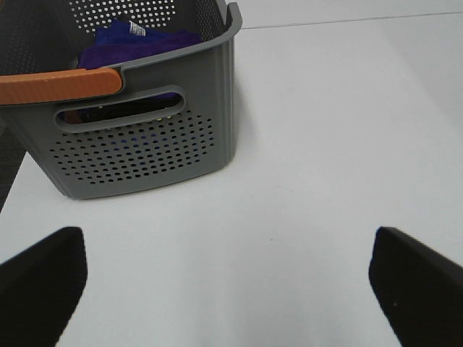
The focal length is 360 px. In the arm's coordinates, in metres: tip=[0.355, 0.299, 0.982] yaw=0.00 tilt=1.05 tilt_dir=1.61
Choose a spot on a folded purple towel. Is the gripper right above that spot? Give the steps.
Folded purple towel: pixel (130, 53)
Going straight down, the gripper lands: below the image
Error right in the image ≈ -0.147 m
Error up in the image ≈ 0.384 m
Image right, in the arm's axes = (cos(yaw), sin(yaw)) = (cos(0.00), sin(0.00)) = (1.000, 0.000)
Image up, in the arm's axes = (-sin(yaw), cos(yaw)) = (0.000, 1.000)
Move = error right · image right + error up · image up = -0.147 · (1.000, 0.000) + 0.384 · (0.000, 1.000) = (-0.147, 0.384) m
Goal = tip + move = (0.355, 0.299) + (-0.147, 0.384) = (0.208, 0.683) m
Length of the move = √((-0.147)² + 0.384²) = 0.411 m
Lined up (within 0.02 m)? 0.411 ≥ 0.02, so no
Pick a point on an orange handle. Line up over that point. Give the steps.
Orange handle: pixel (58, 85)
Going straight down, the gripper lands: below the image
Error right in the image ≈ -0.142 m
Error up in the image ≈ 0.180 m
Image right, in the arm's axes = (cos(yaw), sin(yaw)) = (cos(0.00), sin(0.00)) = (1.000, 0.000)
Image up, in the arm's axes = (-sin(yaw), cos(yaw)) = (0.000, 1.000)
Move = error right · image right + error up · image up = -0.142 · (1.000, 0.000) + 0.180 · (0.000, 1.000) = (-0.142, 0.180) m
Goal = tip + move = (0.355, 0.299) + (-0.142, 0.180) = (0.213, 0.479) m
Length of the move = √((-0.142)² + 0.180²) = 0.229 m
Lined up to begin with (within 0.02 m)? 0.229 ≥ 0.02, so no
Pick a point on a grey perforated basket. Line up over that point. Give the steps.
Grey perforated basket: pixel (145, 144)
Going straight down, the gripper lands: below the image
Error right in the image ≈ -0.098 m
Error up in the image ≈ 0.202 m
Image right, in the arm's axes = (cos(yaw), sin(yaw)) = (cos(0.00), sin(0.00)) = (1.000, 0.000)
Image up, in the arm's axes = (-sin(yaw), cos(yaw)) = (0.000, 1.000)
Move = error right · image right + error up · image up = -0.098 · (1.000, 0.000) + 0.202 · (0.000, 1.000) = (-0.098, 0.202) m
Goal = tip + move = (0.355, 0.299) + (-0.098, 0.202) = (0.257, 0.501) m
Length of the move = √((-0.098)² + 0.202²) = 0.225 m
Lined up to begin with (within 0.02 m)? 0.225 ≥ 0.02, so no
